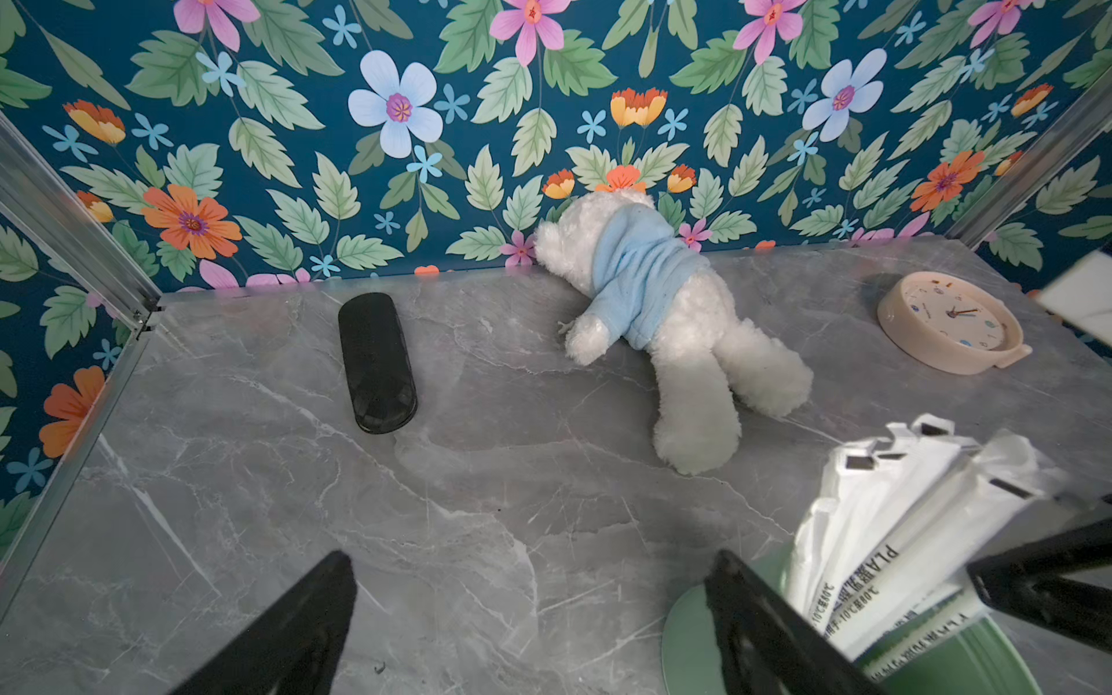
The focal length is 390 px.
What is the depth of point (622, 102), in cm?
40.6
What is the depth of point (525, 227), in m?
0.490
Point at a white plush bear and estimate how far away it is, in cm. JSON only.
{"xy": [712, 353], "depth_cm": 39.6}
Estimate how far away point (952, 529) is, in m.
0.152
